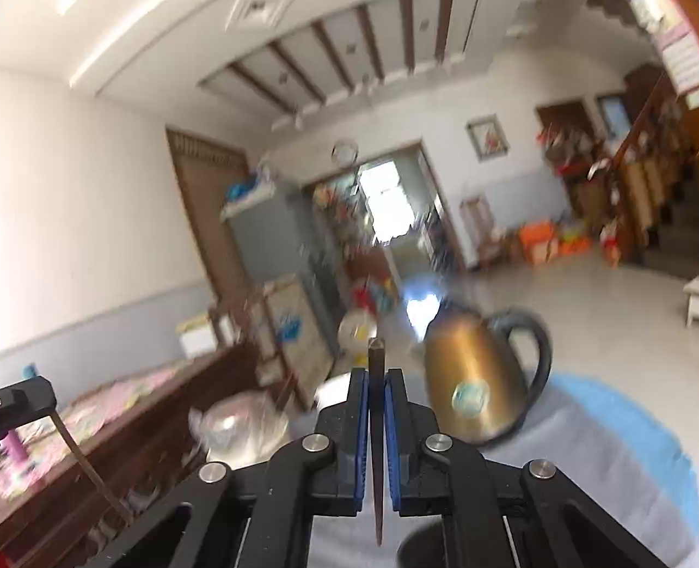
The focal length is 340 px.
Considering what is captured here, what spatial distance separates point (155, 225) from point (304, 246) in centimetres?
137.9

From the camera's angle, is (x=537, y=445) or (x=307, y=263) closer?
(x=537, y=445)

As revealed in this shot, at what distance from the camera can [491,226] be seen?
167.33 inches

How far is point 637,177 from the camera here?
200.5 centimetres

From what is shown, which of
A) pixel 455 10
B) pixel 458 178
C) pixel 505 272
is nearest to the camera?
pixel 455 10

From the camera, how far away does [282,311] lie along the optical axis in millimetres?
2302

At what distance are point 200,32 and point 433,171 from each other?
349.9cm

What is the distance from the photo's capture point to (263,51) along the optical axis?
229.5cm

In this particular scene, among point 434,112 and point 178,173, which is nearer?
point 178,173

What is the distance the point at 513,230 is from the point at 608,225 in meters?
1.681

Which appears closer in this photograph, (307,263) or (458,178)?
(307,263)

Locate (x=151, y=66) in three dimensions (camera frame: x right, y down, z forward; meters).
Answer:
(-1.477, -1.583, 1.745)

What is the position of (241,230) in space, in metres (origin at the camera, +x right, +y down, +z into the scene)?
(-1.039, -0.515, 3.073)

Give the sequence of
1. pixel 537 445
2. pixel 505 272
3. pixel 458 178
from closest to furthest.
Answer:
1. pixel 537 445
2. pixel 505 272
3. pixel 458 178

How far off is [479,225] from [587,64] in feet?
11.378

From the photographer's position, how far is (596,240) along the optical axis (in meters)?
3.484

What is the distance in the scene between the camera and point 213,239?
2.832 m

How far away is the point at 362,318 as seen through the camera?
2.776 metres

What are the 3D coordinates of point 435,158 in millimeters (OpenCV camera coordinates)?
(1183, -1752, 4335)

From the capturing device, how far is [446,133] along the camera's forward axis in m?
4.228

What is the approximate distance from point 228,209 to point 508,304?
2.795 meters

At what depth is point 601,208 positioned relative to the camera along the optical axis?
3422 mm

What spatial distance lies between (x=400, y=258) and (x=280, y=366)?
3.583m
